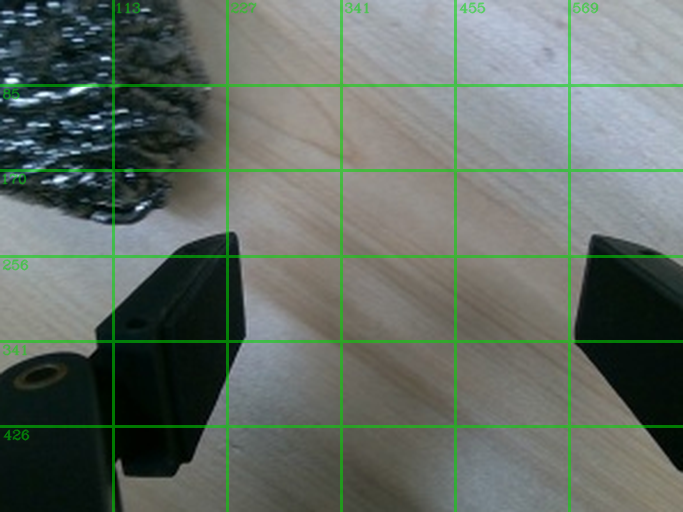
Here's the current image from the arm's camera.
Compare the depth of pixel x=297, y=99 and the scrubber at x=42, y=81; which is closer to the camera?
the scrubber at x=42, y=81
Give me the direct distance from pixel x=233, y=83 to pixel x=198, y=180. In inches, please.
approximately 1.0 inches
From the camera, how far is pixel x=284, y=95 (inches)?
approximately 4.9 inches
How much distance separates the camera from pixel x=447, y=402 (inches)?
approximately 5.1 inches
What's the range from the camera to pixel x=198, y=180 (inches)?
approximately 5.0 inches
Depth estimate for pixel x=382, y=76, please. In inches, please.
approximately 4.8 inches
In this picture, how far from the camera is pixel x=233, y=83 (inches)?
approximately 4.9 inches
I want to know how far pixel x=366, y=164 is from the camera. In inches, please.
approximately 4.9 inches
